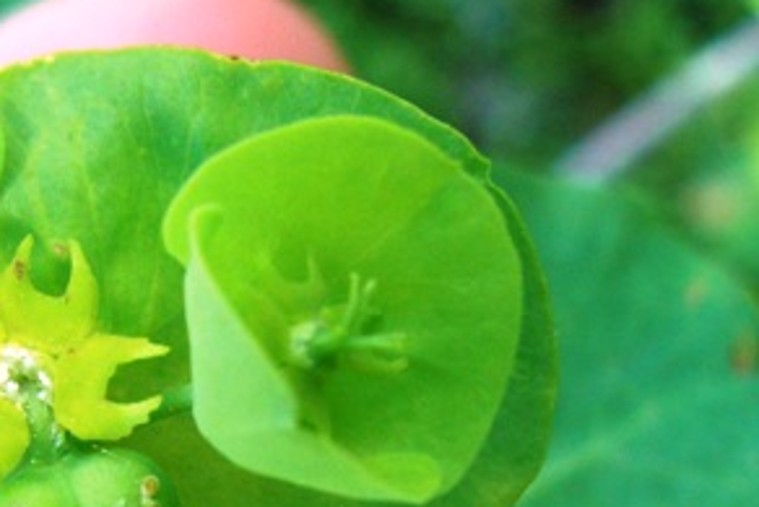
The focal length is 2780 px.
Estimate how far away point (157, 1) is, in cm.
14.9
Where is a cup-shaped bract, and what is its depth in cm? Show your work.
Location: (347, 308)
Edges: (282, 128), (417, 500)
Span in the image = √((417 - 282)² + (500 - 128)²) = 396 px
Actual span ≈ 1.3 cm
Distance from the camera = focal length · actual span / span in the image = 2780 · 1.3 / 396 = 9.1 cm
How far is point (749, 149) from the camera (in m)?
0.19
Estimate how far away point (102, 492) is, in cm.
9.2
